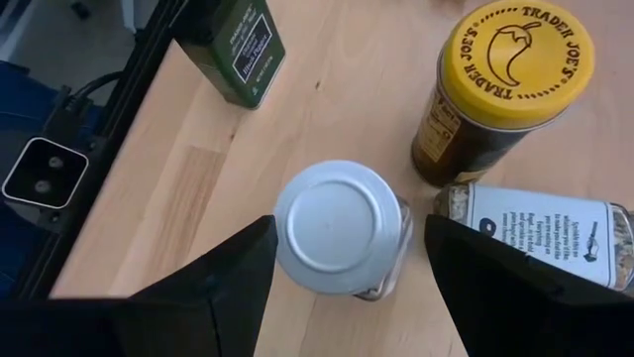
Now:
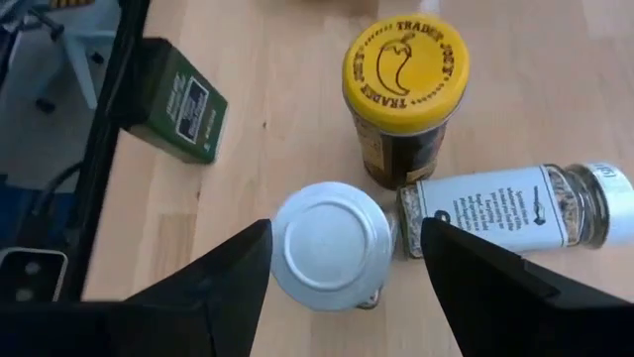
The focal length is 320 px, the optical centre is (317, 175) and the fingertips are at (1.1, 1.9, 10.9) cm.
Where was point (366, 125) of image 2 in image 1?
[448, 109]
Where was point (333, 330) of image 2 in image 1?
[333, 313]
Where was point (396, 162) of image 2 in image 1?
[455, 157]
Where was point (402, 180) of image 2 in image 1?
[450, 179]
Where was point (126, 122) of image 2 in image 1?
[188, 41]
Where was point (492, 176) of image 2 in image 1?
[552, 199]
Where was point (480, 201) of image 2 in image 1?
[532, 221]
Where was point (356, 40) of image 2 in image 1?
[468, 15]
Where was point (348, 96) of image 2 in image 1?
[444, 72]
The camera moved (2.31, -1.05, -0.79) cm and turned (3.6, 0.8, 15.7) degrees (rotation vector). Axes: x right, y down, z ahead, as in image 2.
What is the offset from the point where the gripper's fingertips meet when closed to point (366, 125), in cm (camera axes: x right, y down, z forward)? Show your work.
Match in image 1: (448, 109)
Lens distortion: small
Without the rotation = (448, 109) rotated by (-3.6, -0.8, -15.7) degrees = (422, 98)
Shift in x = 422 − 366 = 56 px
Pixels from centre = 422 − 317 = 105 px
Depth = (focal length × move right − pixels from centre × move ahead) / shift = (320 × 2.31 − 105 × (-0.79)) / 56 = (739.2 − (-82.95)) / 56 = 822.15 / 56 = 14.7 cm
Right of the camera = (x − centre x) × depth / focal length = (366 − 317) × 14.7 / 320 = 2.3 cm
Down from the camera = (y − centre y) × depth / focal length = (125 − 175) × 14.7 / 320 = -2.3 cm
From the fingertips = (right, down, depth) − fingertips = (2.3, -2.3, 14.7) − (1.1, 1.9, 10.9) = (1.2, -4.2, 3.8) cm
Between the fingers? no
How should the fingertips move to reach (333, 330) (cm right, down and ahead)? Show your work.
Match in image 1: (333, 313)
Lens distortion: small
Without the rotation = (333, 313) rotated by (-3.6, -0.8, -15.7) degrees = (370, 328)
Shift in x = 370 − 333 = 37 px
Pixels from centre = 370 − 317 = 53 px
Depth = (focal length × move right − pixels from centre × move ahead) / shift = (320 × 2.31 − 53 × (-0.79)) / 37 = (739.2 − (-41.87)) / 37 = 781.07 / 37 = 21.1 cm
Right of the camera = (x − centre x) × depth / focal length = (333 − 317) × 21.1 / 320 = 1.1 cm
Down from the camera = (y − centre y) × depth / focal length = (330 − 175) × 21.1 / 320 = 10.2 cm
From the fingertips = (right, down, depth) − fingertips = (1.1, 10.2, 21.1) − (1.1, 1.9, 10.9) = (0.0, 8.3, 10.2) cm
Between the fingers? no
